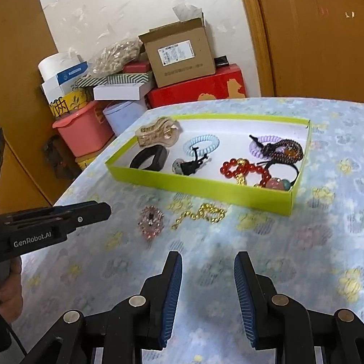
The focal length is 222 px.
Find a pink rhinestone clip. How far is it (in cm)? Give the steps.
Location: (152, 221)
Edges: (140, 231), (161, 211)
Span in the image = √((161 - 140)² + (231 - 211)²) = 29 px
Real span ≈ 3.3 cm
Distance = focal length · real span / span in the image = 222 · 3.3 / 29 = 25.3 cm
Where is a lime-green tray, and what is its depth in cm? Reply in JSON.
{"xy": [208, 182], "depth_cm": 22.8}
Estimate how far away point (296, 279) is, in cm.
16.3
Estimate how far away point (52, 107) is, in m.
0.73
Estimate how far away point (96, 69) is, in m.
0.66
